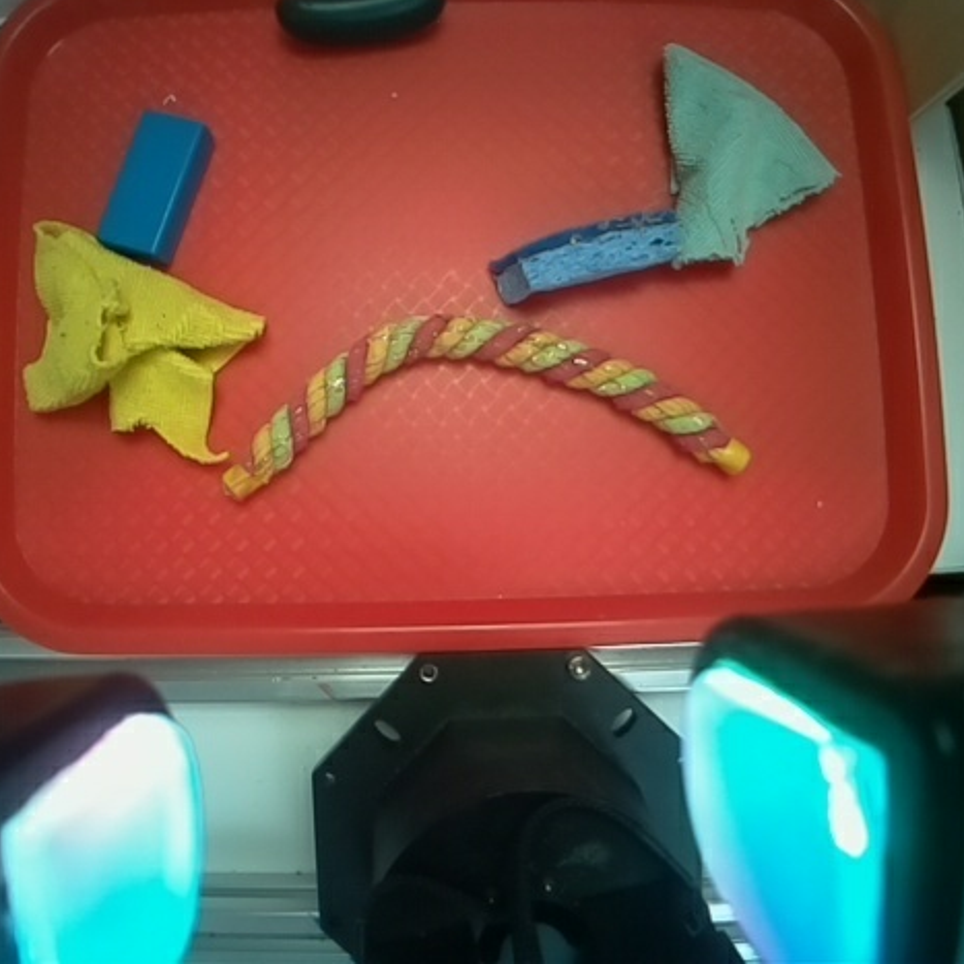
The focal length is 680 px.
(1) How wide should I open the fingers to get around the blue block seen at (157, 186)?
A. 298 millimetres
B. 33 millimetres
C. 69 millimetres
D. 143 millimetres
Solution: B.
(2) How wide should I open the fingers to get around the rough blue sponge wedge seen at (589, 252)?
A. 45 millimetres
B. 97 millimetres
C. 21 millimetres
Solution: C.
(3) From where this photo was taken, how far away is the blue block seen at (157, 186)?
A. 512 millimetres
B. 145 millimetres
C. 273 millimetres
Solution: C.
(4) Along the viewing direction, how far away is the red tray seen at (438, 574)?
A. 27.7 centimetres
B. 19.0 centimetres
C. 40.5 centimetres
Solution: A.
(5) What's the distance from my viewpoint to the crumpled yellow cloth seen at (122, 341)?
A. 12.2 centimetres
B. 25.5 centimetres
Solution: B.
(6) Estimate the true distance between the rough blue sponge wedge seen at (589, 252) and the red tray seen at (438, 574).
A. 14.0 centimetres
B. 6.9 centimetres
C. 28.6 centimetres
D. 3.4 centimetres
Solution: A.
